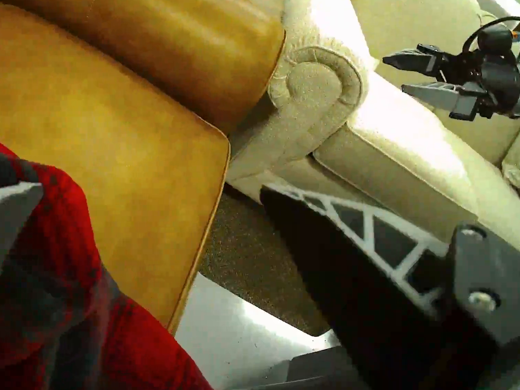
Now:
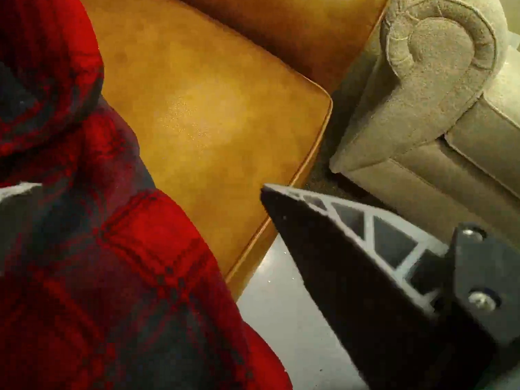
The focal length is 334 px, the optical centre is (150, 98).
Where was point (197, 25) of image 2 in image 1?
[114, 79]
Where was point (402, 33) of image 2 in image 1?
[281, 73]
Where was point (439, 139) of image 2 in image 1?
[308, 156]
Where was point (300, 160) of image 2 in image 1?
[211, 207]
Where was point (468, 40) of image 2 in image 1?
[338, 82]
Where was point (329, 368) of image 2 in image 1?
[237, 360]
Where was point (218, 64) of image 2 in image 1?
[139, 123]
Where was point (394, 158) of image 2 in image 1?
[270, 170]
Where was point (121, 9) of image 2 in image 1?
[38, 63]
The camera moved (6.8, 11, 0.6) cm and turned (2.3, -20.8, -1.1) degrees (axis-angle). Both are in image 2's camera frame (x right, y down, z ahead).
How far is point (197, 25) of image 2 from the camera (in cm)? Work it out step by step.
Same point in image 1: (114, 79)
Lens distortion: small
Corrected for the turn = (114, 79) rotated by (-2.3, 20.8, 1.1) degrees = (238, 93)
Shift in y = 93 − 25 = 68 px
Pixels from centre = 93 − 98 = -5 px
Depth = (focal length × move down − pixels from centre × move ahead) / shift = (334 × 11 − (-5) × 0.6) / 68 = (3674 − (-3)) / 68 = 3677 / 68 = 54.1 cm
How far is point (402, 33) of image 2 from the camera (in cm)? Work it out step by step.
Same point in image 1: (281, 73)
Lens distortion: too large to triangulate
Depth ≈ 63.2 cm
